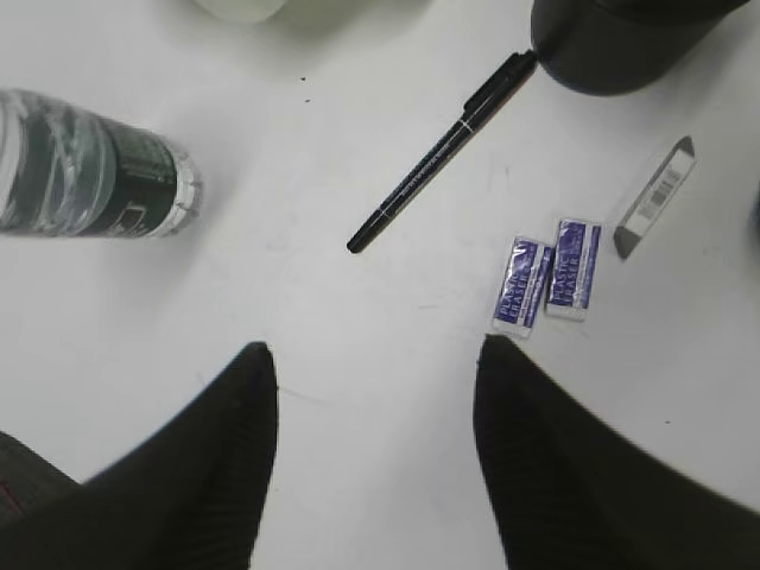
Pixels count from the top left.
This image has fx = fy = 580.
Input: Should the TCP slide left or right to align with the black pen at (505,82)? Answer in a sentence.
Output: With the gripper as reference, the black pen at (505,82) sits to the right.
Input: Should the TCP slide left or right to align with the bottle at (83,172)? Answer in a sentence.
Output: With the gripper as reference, the bottle at (83,172) sits to the left.
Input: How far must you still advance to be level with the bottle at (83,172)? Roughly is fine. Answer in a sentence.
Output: Projected onto the approach axis, the distance from the fingertips to the bottle at (83,172) comes to 14 centimeters.
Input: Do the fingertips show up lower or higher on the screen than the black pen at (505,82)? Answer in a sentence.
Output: The fingertips are lower in the picture.
